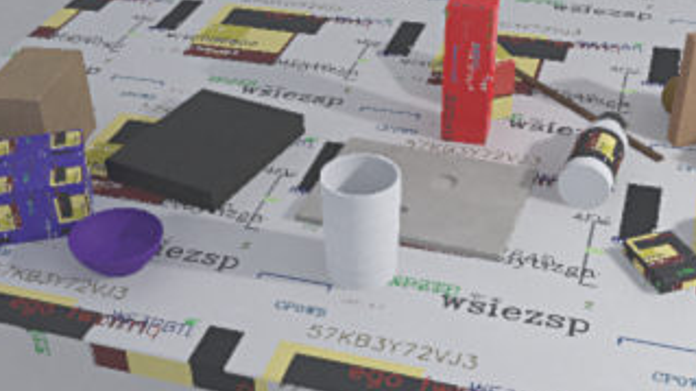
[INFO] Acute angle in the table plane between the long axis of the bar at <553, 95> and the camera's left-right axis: 59°
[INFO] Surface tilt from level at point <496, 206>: 0°
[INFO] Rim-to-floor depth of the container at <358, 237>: 10 centimetres
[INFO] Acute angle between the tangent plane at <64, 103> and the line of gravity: 0°
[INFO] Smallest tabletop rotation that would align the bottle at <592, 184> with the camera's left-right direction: 67°
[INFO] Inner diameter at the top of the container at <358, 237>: 6 centimetres
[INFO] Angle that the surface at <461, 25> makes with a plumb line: 0°
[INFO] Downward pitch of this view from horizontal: 34°
